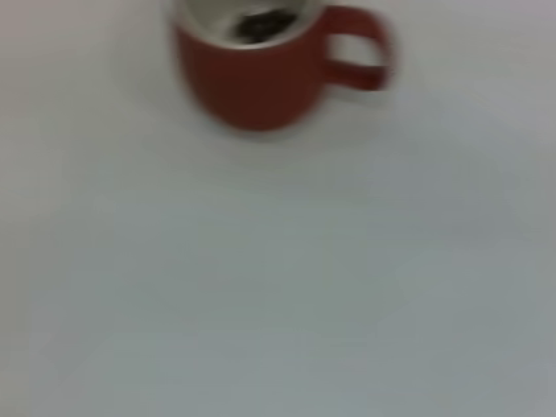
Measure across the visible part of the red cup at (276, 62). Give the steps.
Physical size ≈ 12.6 cm
Edges: (180, 62), (392, 62)
Size in pixels = 392 - 180 = 212 px
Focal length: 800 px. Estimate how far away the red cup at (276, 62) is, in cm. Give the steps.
Depth = focal length · physical size / size in pixels = 800 · 12.6 / 212 = 47.5 cm
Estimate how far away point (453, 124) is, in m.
0.492
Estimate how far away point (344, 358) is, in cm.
45.8
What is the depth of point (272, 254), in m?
0.474
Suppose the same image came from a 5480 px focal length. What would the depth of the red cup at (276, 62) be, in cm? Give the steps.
Depth = focal length · physical size / size in pixels = 5480 · 12.6 / 212 = 325.7 cm
